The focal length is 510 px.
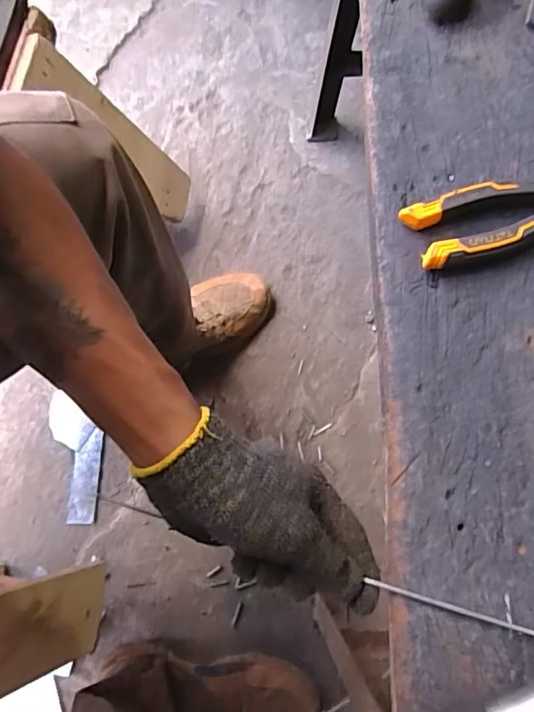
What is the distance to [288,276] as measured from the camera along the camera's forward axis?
2.702 feet

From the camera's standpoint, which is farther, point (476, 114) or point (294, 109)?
point (294, 109)

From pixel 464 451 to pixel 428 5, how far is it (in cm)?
36.4

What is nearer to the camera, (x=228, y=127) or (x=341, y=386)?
(x=341, y=386)

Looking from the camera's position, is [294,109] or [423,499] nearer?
[423,499]

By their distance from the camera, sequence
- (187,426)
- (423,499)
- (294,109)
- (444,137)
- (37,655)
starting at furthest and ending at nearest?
(294,109)
(37,655)
(444,137)
(423,499)
(187,426)

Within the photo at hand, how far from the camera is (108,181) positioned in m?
0.372

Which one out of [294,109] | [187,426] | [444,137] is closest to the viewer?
[187,426]

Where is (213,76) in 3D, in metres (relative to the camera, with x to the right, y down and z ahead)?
(-0.089, -0.496, 0.916)

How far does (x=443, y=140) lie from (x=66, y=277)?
0.296m

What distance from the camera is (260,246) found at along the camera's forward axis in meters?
0.842

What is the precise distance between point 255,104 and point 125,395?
75.9cm

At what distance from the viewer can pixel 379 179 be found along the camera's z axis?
391 mm

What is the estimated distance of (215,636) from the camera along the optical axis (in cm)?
70.8

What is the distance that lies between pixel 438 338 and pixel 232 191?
59.4 centimetres

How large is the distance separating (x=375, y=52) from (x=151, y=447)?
1.193ft

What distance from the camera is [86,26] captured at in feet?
3.217

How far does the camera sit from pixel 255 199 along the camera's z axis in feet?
2.811

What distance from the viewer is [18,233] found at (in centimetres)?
28.0

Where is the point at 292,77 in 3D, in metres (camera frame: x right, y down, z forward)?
(0.049, -0.490, 0.895)

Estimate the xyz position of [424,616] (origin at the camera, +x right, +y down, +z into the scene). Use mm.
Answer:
(101, 165, 320)

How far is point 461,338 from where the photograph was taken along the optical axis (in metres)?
0.355

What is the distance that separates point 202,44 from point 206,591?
0.920 metres
